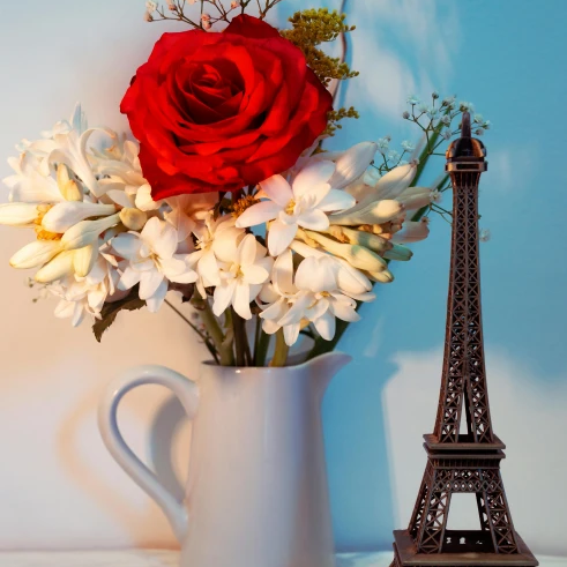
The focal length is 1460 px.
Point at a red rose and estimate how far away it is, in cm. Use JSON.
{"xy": [224, 107], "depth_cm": 56.1}
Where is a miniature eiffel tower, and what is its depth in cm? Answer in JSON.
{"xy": [461, 464], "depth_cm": 60.2}
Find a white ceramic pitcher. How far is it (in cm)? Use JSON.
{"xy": [243, 472], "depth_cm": 66.7}
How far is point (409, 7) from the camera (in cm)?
75.1
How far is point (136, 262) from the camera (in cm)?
58.7
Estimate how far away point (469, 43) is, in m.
0.752
